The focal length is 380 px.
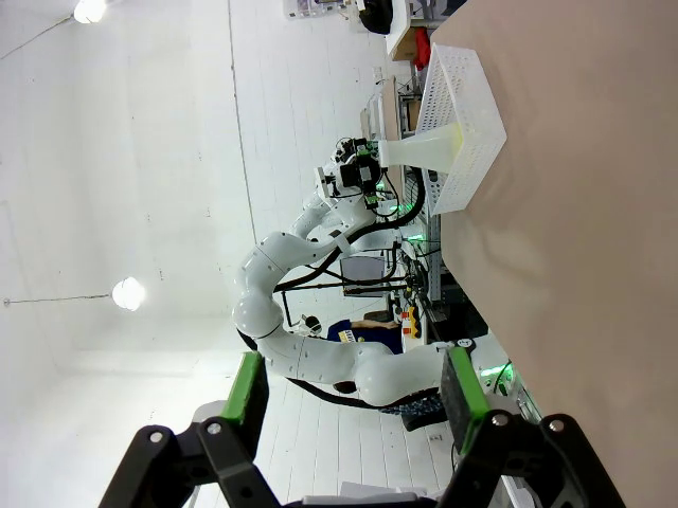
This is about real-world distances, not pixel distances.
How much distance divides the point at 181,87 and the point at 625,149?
4.32 metres

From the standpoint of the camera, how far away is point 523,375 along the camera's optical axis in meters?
0.52

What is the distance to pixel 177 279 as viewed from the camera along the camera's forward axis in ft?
14.18

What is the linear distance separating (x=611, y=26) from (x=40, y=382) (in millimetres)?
4839

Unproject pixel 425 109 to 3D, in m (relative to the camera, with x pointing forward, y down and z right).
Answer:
(0.719, -0.310, 0.171)

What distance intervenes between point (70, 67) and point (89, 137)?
95.1 cm

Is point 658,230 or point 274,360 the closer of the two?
point 658,230

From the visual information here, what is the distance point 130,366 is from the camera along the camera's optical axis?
3.63 metres

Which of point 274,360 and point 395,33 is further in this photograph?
point 395,33

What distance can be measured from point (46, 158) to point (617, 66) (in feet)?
15.51

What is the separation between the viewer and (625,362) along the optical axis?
0.28 metres

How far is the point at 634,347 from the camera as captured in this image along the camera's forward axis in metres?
0.27

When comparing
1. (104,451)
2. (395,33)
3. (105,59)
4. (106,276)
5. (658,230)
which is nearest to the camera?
(658,230)

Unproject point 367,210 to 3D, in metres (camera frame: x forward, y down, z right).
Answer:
(0.914, -0.126, 0.063)

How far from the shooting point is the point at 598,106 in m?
0.28

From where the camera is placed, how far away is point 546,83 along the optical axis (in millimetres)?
371

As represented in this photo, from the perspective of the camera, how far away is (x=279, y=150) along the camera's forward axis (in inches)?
158.93
